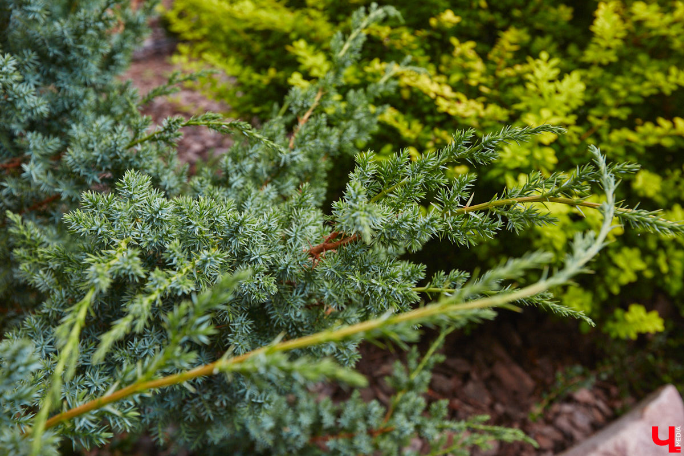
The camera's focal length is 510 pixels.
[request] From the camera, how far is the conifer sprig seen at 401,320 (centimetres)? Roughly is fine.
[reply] About 27 centimetres.
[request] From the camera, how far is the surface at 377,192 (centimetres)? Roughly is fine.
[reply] About 37 centimetres.
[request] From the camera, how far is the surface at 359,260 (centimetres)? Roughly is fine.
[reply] About 36 centimetres.
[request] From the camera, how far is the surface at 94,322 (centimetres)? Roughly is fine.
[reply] About 39 centimetres.
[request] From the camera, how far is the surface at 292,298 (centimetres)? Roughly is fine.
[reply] About 38 centimetres.
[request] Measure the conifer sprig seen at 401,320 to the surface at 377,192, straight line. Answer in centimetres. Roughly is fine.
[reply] Estimated: 13 centimetres.
